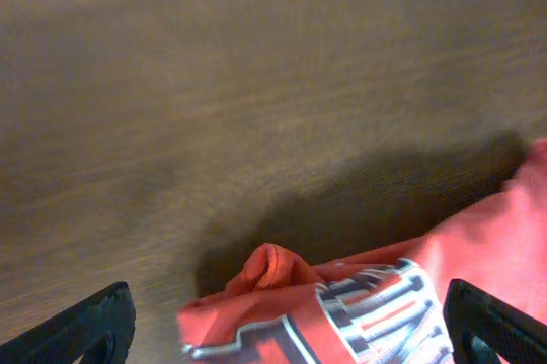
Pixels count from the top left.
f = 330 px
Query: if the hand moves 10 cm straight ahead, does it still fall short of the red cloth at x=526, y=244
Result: no
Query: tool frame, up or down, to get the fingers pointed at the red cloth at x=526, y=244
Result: down
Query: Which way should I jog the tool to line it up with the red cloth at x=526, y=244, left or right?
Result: right
